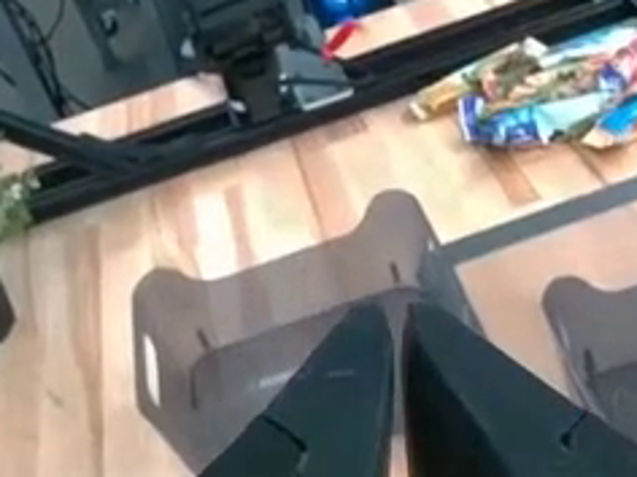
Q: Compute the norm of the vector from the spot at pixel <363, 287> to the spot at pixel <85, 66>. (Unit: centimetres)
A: 218.9 cm
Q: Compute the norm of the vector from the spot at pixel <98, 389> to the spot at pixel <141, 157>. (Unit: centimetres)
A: 25.5 cm
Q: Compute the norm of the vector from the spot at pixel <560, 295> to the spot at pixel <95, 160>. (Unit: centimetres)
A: 46.9 cm
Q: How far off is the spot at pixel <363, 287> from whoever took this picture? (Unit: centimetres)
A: 62.2 cm
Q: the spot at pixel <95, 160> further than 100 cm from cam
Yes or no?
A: no
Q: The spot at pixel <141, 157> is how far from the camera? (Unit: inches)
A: 31.9 in
